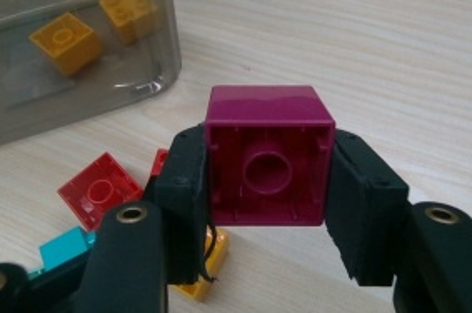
Input: If you removed whichever of the magenta block at pixel (269, 125) or the yellow brick at pixel (67, 40) is further left in the image, which would remain?
Output: the magenta block
Input: Tapping the yellow brick at pixel (67, 40) on its left side as the camera sees it: will that move the yellow brick at pixel (67, 40) away from the magenta block at pixel (269, 125)?
Output: no
